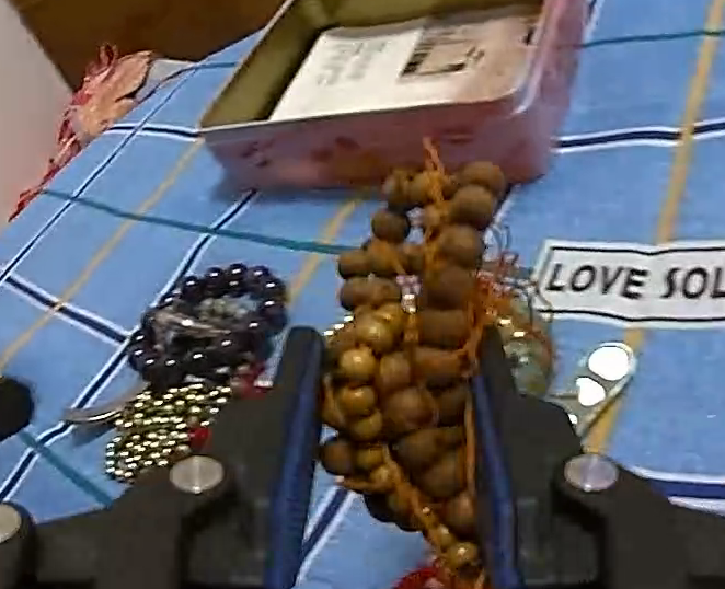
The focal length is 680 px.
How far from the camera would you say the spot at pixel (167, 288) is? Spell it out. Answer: thirty-six centimetres
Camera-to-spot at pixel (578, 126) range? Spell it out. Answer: thirty centimetres
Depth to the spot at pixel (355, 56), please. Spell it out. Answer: forty-three centimetres
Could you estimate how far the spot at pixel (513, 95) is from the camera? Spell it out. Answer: twenty-seven centimetres
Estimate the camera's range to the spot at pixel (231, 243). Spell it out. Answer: thirty-six centimetres
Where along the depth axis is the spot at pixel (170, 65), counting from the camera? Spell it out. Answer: one hundred thirty-two centimetres
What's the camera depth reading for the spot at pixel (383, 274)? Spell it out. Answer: fourteen centimetres
